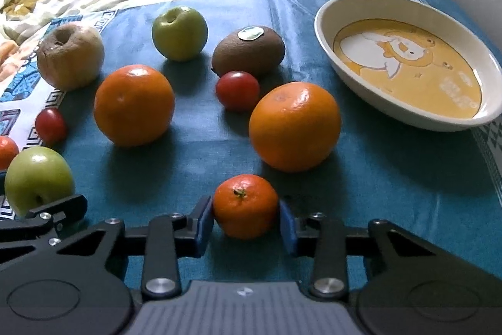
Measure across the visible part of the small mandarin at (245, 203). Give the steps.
Real span ~ 3.2 cm
Opposite edges: (245, 174), (245, 239)
Apparent span = 239 - 174 = 65 px
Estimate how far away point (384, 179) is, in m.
0.176
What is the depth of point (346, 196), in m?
0.172
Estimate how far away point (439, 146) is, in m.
0.188
